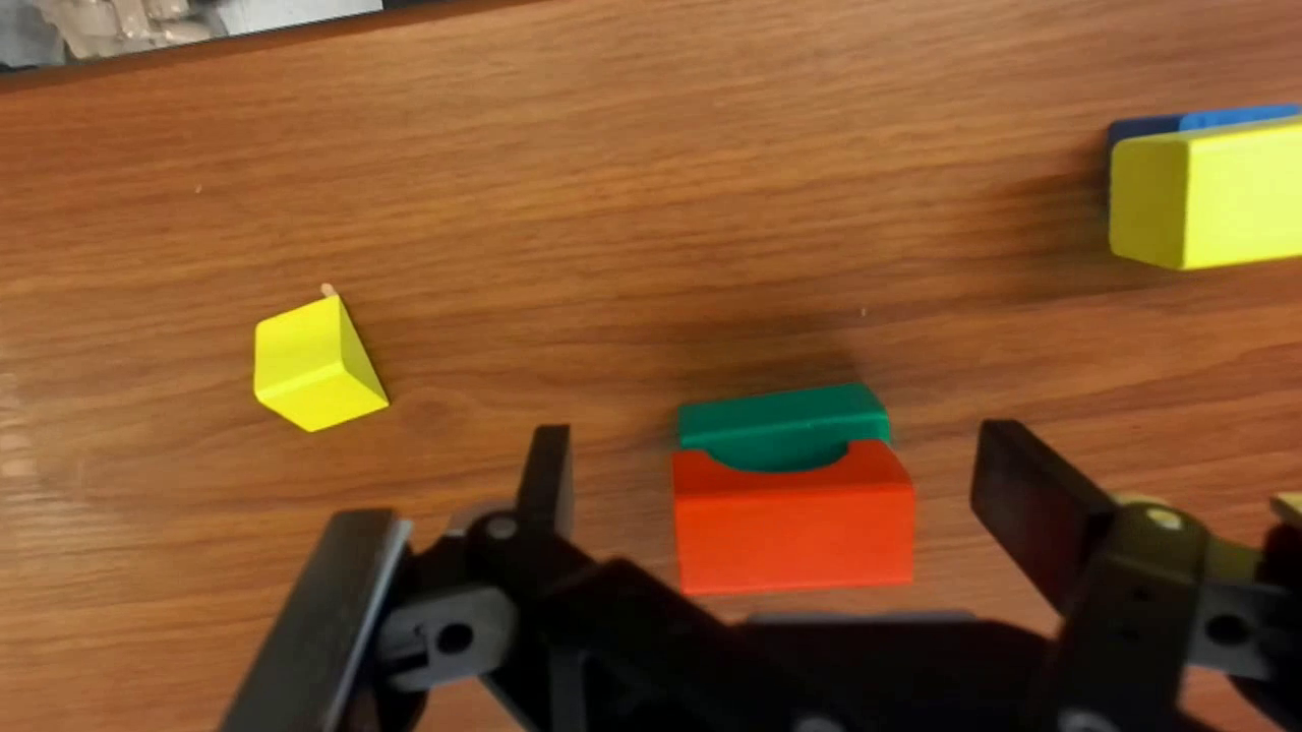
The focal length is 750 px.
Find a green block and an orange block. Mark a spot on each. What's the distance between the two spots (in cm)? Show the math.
Green block: at (775, 433), depth ≈ 21.4 cm
Orange block: at (807, 530), depth ≈ 19.6 cm
Gap across the image ≈ 2.4 cm
Depth gap = 21.4 − 19.6 = 1.8 cm
Total distance = √(gap across the image² + depth gap²) = √(2.4² + 1.8²) = 3.0 cm
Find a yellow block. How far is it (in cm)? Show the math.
Pixel: (1204, 181)
Edge pixels: (1199, 130), (1216, 265)
Span in pixels = √((1216 − 1199)² + (265 − 130)²) = 136 px
True span ≈ 3.1 cm
Distance from the camera = focal length × true span ÷ span in pixels = 750 × 3.1 ÷ 136 = 17.1 cm
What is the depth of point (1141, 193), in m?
0.183
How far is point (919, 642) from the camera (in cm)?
9.2
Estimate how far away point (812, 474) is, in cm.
20.2
